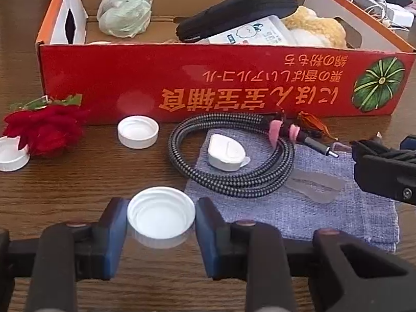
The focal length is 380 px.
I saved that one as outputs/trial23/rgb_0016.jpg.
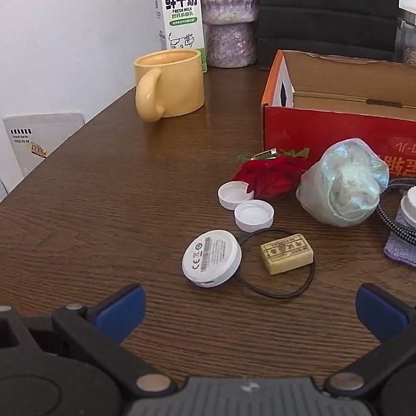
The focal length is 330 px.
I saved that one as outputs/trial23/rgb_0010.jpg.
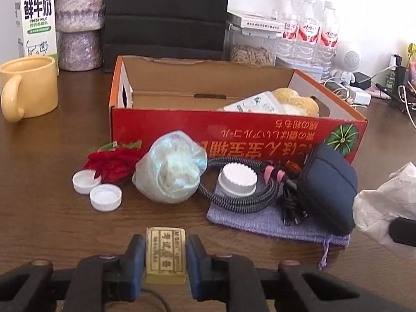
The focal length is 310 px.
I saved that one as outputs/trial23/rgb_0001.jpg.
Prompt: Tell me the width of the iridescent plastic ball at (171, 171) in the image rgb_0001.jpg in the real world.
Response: About 2.1 inches.

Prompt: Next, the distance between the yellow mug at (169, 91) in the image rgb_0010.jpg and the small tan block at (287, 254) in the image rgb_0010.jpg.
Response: Approximately 11.4 inches.

